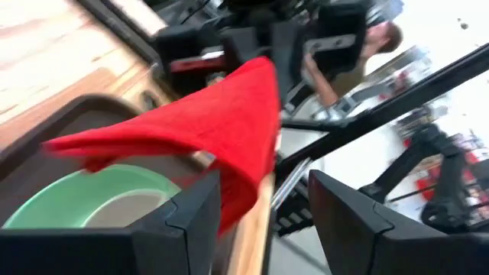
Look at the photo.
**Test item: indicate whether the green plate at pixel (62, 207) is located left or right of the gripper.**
Left

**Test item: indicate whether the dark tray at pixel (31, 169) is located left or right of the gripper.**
Left

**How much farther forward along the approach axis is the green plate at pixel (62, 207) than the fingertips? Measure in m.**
0.163 m

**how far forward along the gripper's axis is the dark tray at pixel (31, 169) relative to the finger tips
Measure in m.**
0.188 m

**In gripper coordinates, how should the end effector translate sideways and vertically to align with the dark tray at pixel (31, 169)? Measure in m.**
Left by 0.290 m; down by 0.089 m

